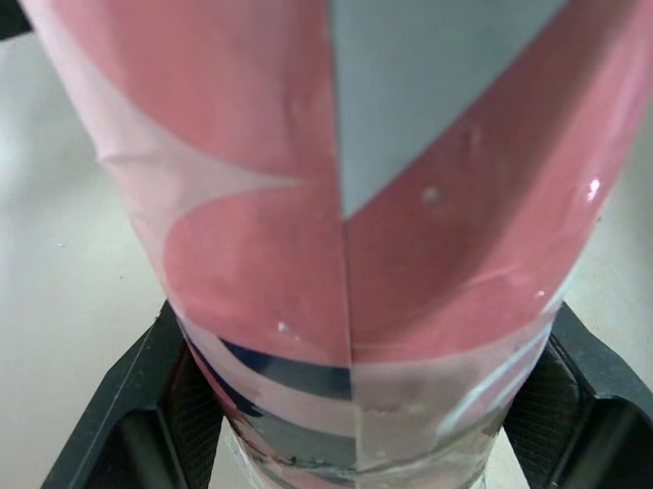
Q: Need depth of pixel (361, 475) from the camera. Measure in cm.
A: approximately 6.1cm
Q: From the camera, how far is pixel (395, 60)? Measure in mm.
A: approximately 39mm
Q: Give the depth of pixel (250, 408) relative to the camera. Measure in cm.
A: approximately 6.0cm
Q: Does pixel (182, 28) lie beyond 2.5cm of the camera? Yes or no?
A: yes
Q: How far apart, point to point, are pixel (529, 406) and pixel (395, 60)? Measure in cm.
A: approximately 6.1cm
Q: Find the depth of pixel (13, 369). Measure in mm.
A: approximately 118mm
